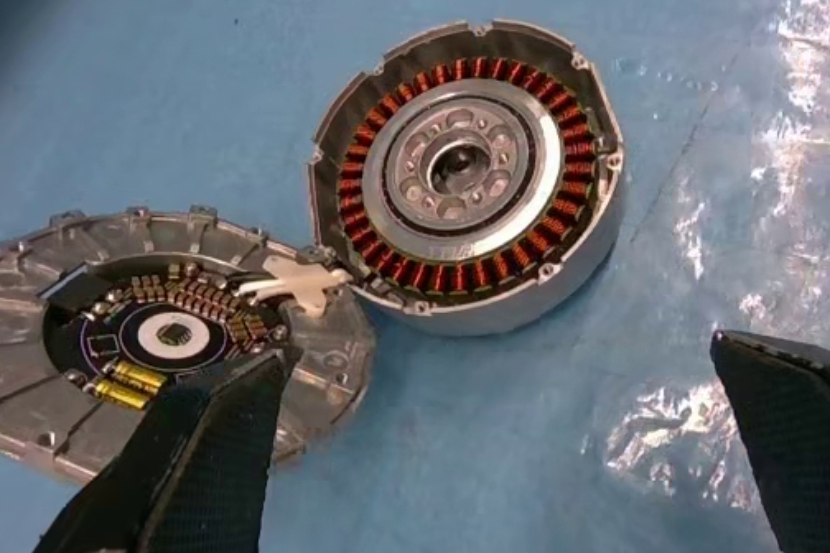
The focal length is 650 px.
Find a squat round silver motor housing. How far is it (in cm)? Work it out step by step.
Position in the image: (470, 162)
Opposite edges: (310, 178), (621, 178)
Size in pixels = 621 - 310 = 311 px
Real size: about 8.4 cm
Depth = focal length * real size / size in pixels = 650 * 8.4 / 311 = 17.6 cm
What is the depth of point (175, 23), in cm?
30.2
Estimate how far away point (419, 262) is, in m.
0.170
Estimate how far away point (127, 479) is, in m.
0.066
